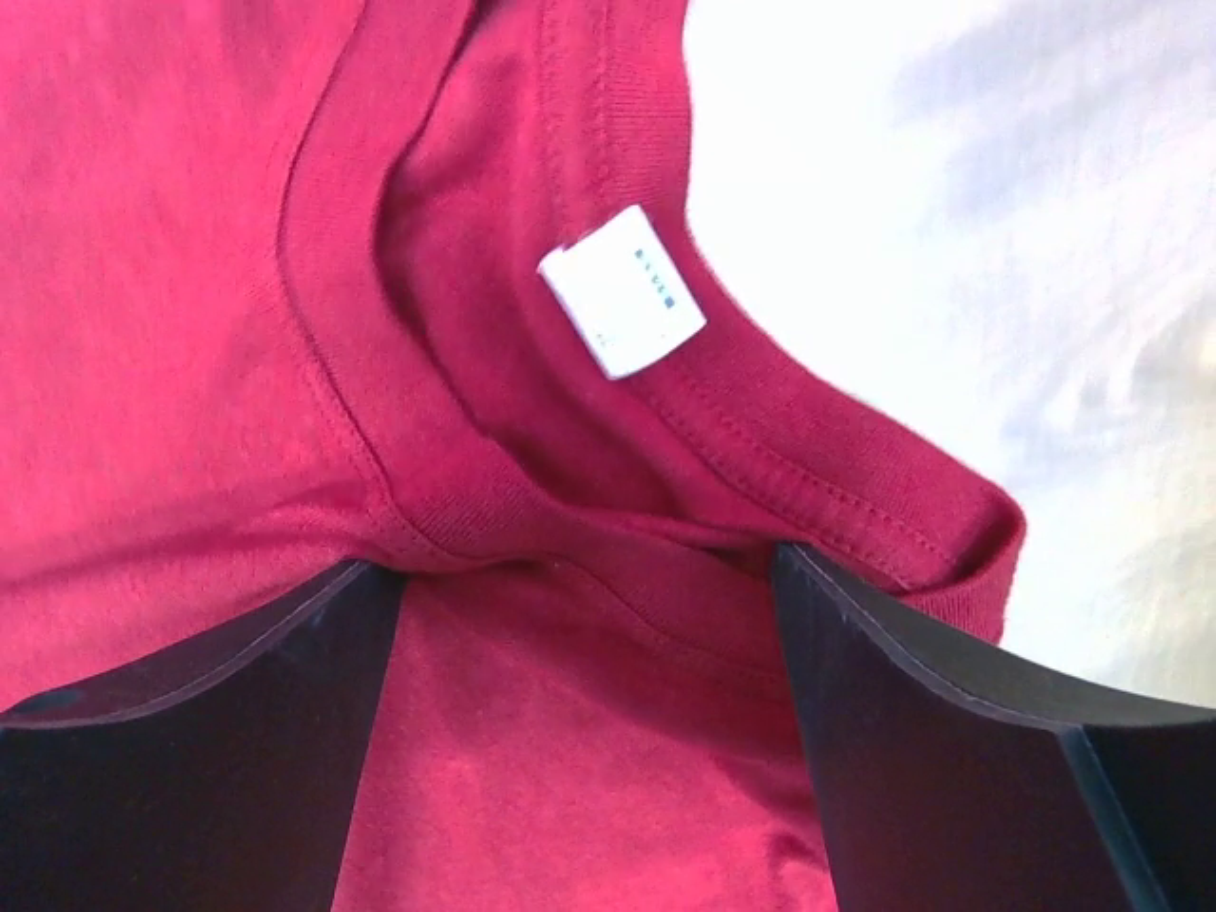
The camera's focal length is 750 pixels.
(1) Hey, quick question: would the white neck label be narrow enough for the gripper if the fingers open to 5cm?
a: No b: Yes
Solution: b
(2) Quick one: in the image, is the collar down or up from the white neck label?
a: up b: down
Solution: b
